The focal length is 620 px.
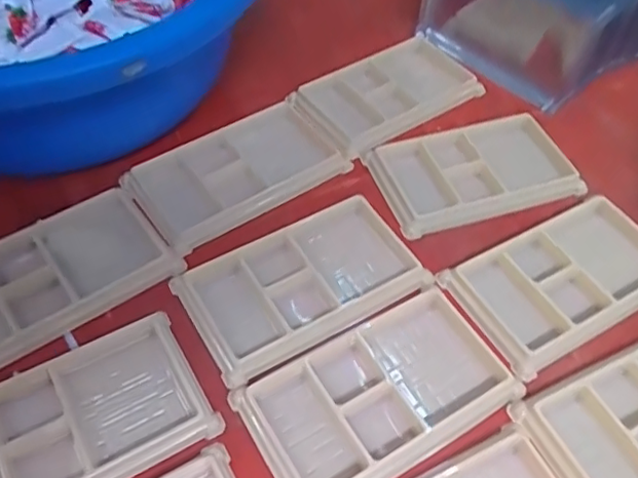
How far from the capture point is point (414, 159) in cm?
44.6

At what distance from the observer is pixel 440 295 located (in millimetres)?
370

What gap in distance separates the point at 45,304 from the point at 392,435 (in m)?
0.216

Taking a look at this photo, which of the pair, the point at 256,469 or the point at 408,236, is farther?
the point at 408,236

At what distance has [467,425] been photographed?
0.323 metres

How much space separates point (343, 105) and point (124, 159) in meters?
0.161

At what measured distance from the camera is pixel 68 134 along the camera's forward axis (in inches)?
14.77

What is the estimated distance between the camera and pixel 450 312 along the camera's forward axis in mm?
367

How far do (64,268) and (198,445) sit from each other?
16.0cm

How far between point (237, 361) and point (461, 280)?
0.146m

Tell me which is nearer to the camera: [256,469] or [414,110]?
[256,469]

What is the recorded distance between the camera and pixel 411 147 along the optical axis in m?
0.440

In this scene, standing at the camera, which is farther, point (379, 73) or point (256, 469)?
point (379, 73)

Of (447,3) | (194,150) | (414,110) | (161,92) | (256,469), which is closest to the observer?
(256,469)

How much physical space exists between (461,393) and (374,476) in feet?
0.232

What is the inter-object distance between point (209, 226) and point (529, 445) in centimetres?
22.1

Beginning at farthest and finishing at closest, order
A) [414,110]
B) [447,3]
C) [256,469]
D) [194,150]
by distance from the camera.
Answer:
[447,3], [414,110], [194,150], [256,469]

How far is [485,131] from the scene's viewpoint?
0.464 metres

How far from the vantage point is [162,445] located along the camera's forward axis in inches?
12.17

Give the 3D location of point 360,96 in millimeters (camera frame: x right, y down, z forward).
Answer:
(31, -107, 468)

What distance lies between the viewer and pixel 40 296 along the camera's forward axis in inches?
14.52

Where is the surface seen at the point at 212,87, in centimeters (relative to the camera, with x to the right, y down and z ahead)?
(-7.5, -10.6, 43.7)

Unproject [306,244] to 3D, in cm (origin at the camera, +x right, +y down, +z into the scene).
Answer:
(-0.8, 0.4, 39.6)
